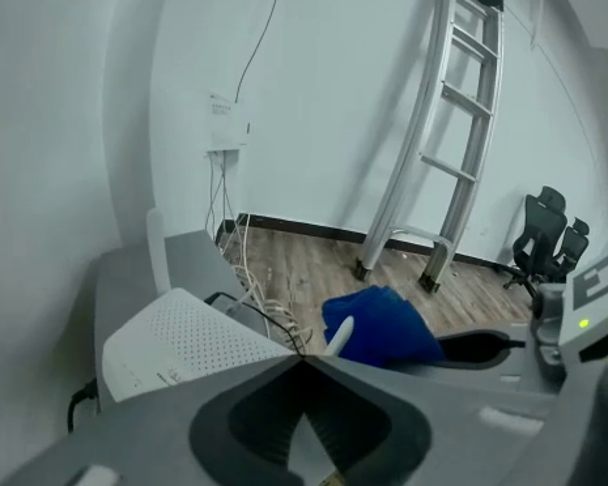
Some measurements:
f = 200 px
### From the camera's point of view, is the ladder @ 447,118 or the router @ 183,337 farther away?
The ladder

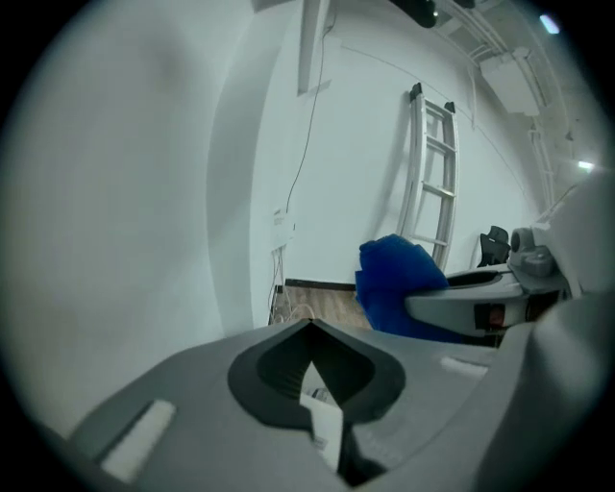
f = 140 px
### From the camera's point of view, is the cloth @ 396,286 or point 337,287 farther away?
Point 337,287

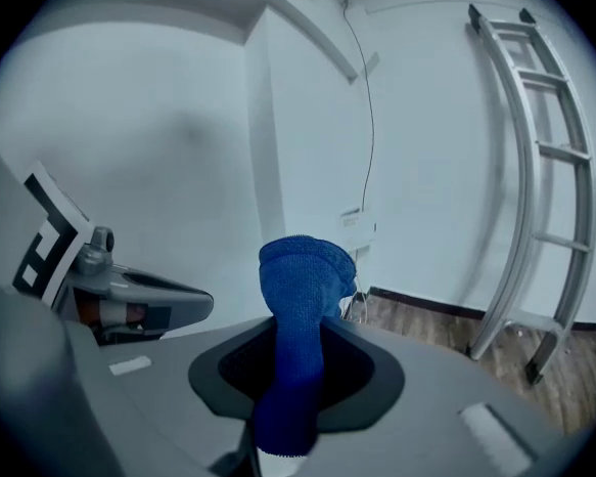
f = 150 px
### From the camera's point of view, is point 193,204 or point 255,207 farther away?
Point 255,207

